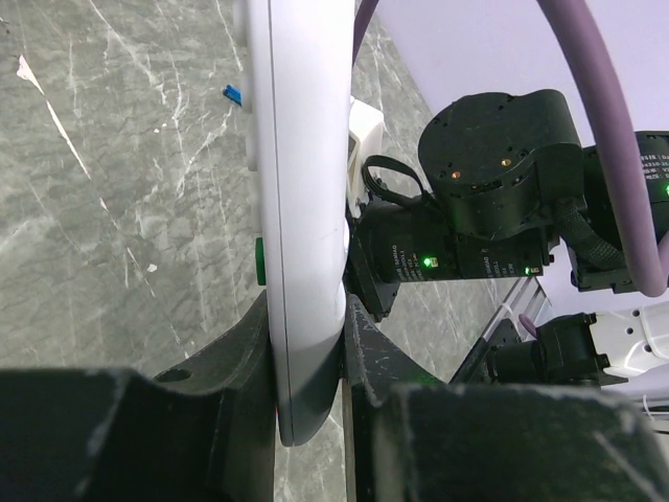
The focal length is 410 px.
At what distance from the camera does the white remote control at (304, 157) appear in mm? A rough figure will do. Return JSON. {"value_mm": 73}
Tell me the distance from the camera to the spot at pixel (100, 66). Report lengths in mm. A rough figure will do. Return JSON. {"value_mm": 326}
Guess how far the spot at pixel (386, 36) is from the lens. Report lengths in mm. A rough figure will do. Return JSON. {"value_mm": 722}
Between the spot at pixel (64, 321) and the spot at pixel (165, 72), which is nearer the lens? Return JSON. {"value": "spot at pixel (64, 321)"}
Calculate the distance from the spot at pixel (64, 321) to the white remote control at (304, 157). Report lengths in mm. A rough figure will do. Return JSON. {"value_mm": 243}
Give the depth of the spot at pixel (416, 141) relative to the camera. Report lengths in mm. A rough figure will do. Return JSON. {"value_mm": 648}
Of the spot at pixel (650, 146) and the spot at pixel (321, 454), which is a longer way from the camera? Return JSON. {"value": "spot at pixel (321, 454)"}
